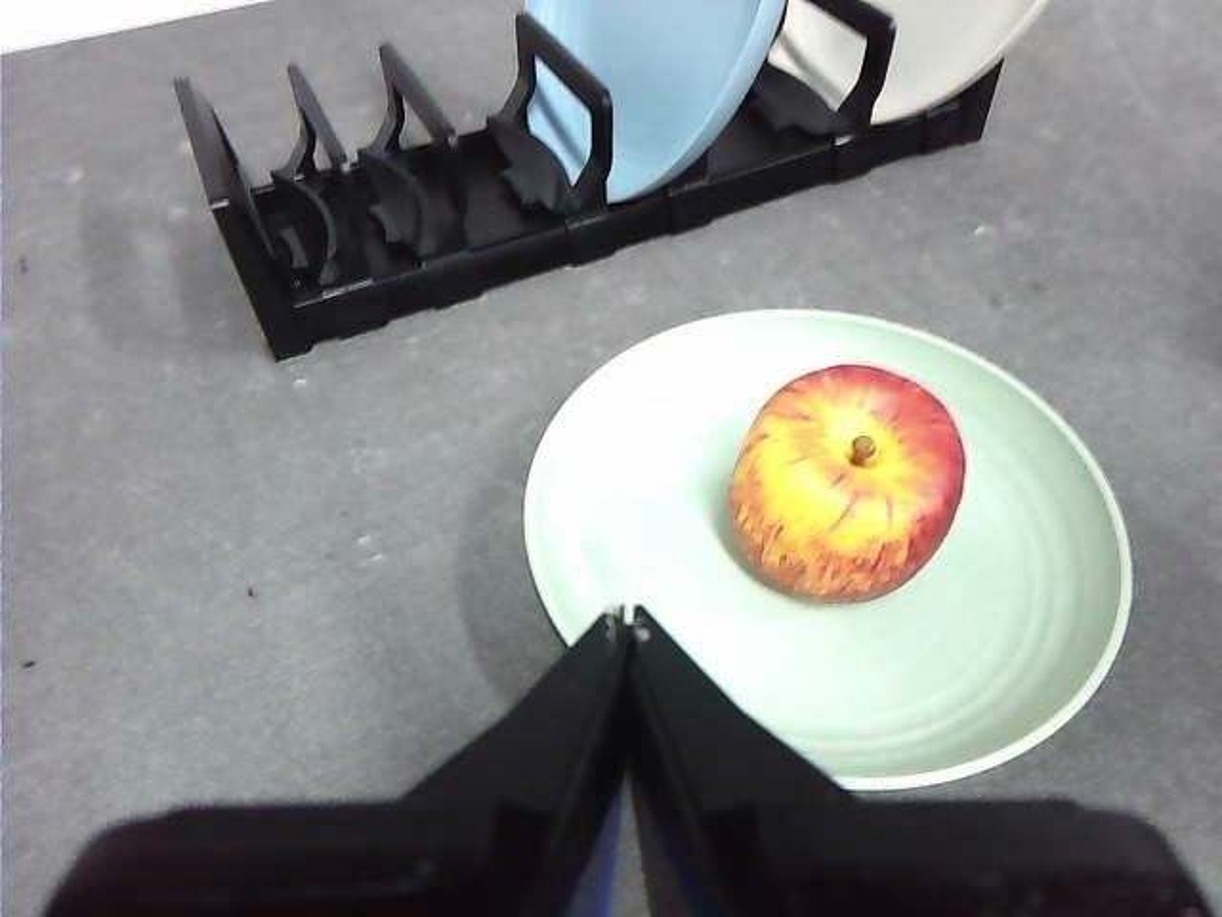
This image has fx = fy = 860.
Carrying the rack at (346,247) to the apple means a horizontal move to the right in the frame.
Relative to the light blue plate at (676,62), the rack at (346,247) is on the left in the image.
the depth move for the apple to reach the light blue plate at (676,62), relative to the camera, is farther
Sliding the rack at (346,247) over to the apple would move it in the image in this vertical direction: down.
